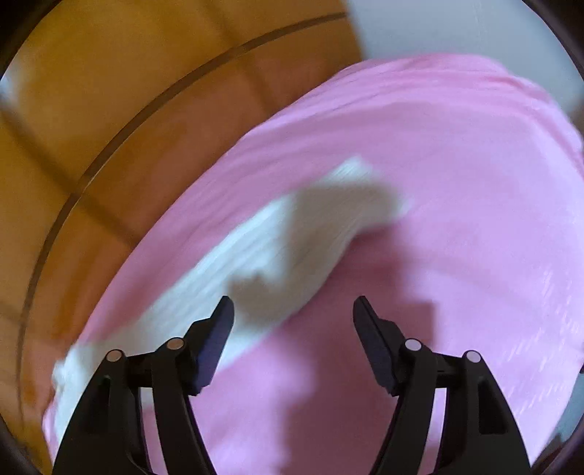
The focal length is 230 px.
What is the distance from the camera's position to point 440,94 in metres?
0.21

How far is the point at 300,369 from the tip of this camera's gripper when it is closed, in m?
0.04

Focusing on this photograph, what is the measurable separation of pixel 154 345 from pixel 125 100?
0.39 meters

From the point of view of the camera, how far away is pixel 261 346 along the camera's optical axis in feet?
0.48

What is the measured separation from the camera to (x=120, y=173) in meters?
0.32

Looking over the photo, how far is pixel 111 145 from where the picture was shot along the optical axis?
11.01 inches

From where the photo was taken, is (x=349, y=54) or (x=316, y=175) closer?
(x=316, y=175)

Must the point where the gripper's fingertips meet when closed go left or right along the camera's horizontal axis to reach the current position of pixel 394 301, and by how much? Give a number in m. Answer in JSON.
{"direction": "right", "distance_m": 0.062}

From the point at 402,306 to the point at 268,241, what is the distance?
0.12m

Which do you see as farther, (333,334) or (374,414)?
(333,334)

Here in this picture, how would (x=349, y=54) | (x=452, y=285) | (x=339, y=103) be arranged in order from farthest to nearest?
(x=349, y=54)
(x=339, y=103)
(x=452, y=285)

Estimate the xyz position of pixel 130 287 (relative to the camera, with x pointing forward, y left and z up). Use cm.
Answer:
(28.5, 25.2, -6.6)

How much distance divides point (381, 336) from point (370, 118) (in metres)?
0.26

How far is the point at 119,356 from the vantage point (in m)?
0.06

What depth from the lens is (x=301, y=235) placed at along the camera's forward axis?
181 millimetres

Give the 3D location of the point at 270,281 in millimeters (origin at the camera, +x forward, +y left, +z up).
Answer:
(172, 16, -28)

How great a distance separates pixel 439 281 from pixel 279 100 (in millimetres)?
493

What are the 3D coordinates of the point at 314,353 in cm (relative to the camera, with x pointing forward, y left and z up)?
(12.8, -1.5, -6.7)

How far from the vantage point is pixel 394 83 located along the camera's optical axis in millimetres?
269

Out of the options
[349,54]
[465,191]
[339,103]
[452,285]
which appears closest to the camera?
[452,285]

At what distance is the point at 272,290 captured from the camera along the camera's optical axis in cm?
16.7

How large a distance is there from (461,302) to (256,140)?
34.5 centimetres

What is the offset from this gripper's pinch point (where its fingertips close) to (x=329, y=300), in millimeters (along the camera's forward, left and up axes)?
(15, -24, 0)

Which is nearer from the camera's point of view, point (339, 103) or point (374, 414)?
point (374, 414)

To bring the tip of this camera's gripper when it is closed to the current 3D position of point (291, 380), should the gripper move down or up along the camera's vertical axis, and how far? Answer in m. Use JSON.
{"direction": "down", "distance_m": 0.048}

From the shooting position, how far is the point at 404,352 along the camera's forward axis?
2.65 inches

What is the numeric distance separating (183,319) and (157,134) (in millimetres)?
346
